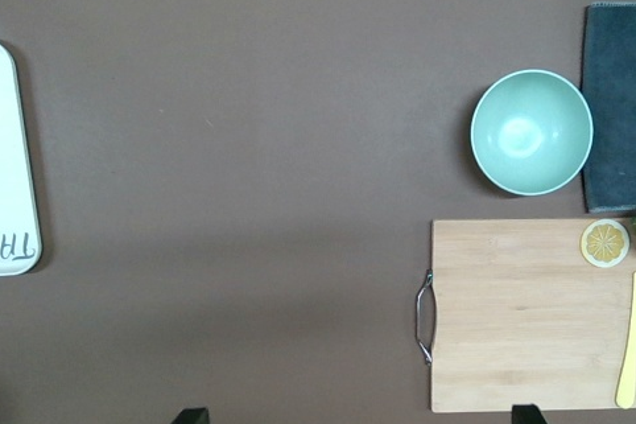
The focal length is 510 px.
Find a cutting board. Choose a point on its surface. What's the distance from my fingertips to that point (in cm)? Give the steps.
Where the fingertips would meet: at (362, 413), depth ≈ 16.4 cm
Cutting board: at (532, 318), depth ≈ 61.5 cm
Ahead = object depth - fingertip depth = 61.5 - 16.4 = 45.1 cm
Right of the fingertips ≈ 17.5 cm
Down from the fingertips ≈ 5.0 cm
Straight-line distance = √(ahead² + right² + down²) = √(45.1² + 17.5² + 5.0²) = 48.6 cm
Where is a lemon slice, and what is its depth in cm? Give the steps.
Location: (606, 242)
Edge pixels: (604, 219), (604, 267)
Span in the image = 267 - 219 = 48 px
Real span ≈ 5.7 cm
Distance = focal length · real span / span in the image = 510 · 5.7 / 48 = 60.6 cm
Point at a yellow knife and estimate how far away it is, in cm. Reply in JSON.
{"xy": [626, 391], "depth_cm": 62.9}
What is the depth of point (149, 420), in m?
0.617
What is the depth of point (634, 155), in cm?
60.2
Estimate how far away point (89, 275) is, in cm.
59.4
